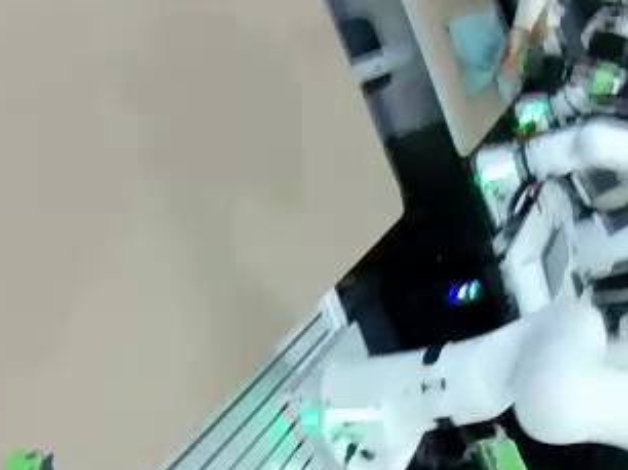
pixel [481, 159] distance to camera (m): 2.028
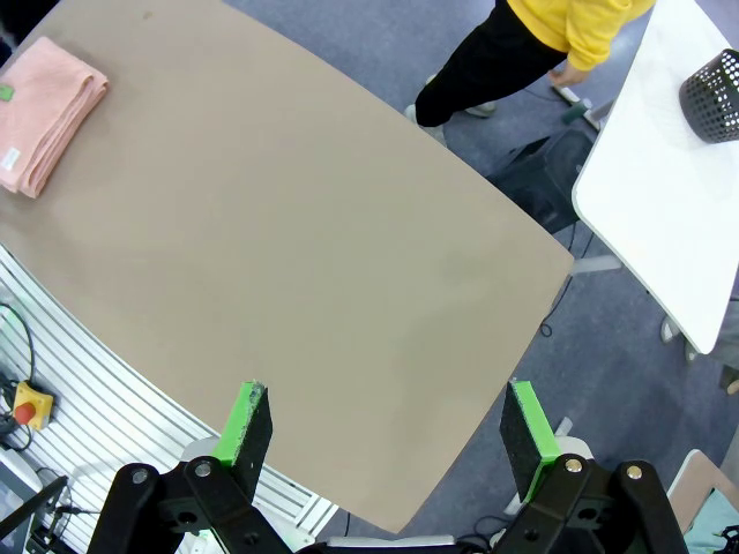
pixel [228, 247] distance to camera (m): 0.617
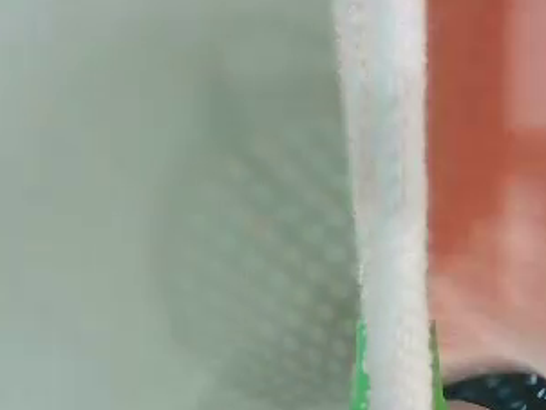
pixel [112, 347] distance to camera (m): 0.509
